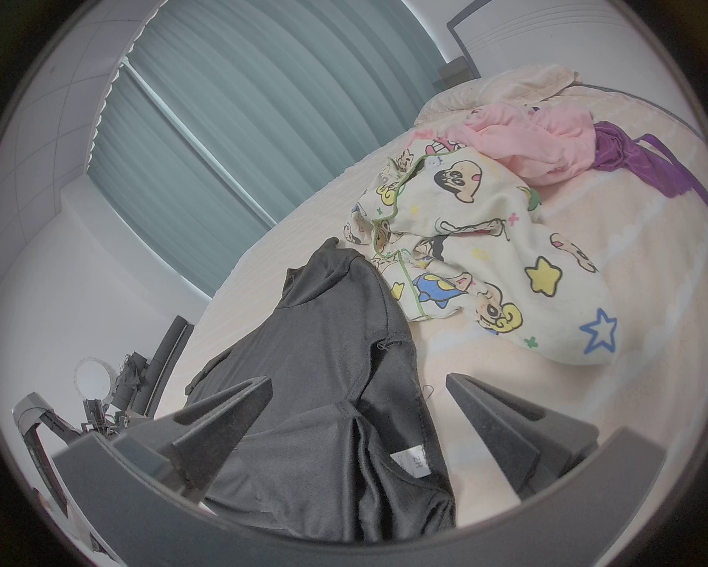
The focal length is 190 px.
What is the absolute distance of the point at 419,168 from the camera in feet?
0.559

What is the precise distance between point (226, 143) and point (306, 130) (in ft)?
2.165

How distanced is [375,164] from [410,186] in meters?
0.620

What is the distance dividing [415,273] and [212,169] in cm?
188.5

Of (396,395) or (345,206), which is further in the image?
(345,206)

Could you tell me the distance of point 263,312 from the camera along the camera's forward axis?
385 millimetres

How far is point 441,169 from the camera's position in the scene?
145 millimetres

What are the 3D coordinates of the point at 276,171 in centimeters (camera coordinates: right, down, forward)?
(-59.7, -86.9, 128.9)

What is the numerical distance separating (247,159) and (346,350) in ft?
5.470

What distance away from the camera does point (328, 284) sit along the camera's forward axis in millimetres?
258

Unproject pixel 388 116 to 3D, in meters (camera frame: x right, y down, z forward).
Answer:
(0.240, -1.155, 1.048)

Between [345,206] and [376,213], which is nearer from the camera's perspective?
[376,213]

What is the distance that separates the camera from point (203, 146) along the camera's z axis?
1078mm

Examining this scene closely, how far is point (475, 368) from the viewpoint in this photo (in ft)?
0.355

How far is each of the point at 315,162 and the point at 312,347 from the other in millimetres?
1448

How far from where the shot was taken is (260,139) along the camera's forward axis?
111.4 centimetres

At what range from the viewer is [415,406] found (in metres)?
0.113

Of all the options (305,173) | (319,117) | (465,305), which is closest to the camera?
(465,305)

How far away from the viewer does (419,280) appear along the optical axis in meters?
0.158

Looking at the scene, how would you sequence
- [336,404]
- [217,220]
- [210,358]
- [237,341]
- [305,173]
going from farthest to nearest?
1. [217,220]
2. [305,173]
3. [210,358]
4. [237,341]
5. [336,404]

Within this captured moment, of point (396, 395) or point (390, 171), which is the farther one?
point (390, 171)

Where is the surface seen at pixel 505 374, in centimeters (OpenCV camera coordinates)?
(9.6, 5.7, 9.4)

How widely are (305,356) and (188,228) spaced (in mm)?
2218
